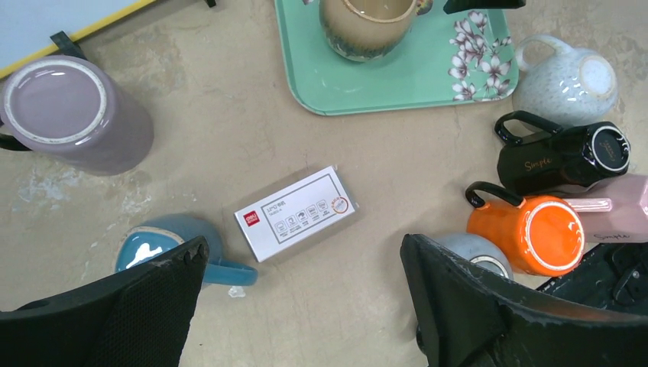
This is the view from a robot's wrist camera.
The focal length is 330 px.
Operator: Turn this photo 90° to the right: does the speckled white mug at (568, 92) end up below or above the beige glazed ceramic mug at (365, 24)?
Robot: Below.
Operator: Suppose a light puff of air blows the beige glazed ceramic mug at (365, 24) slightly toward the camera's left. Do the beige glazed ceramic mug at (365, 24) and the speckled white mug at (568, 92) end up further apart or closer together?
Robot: Further apart.
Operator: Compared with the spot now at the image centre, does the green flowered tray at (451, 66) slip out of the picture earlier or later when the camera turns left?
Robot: Earlier.
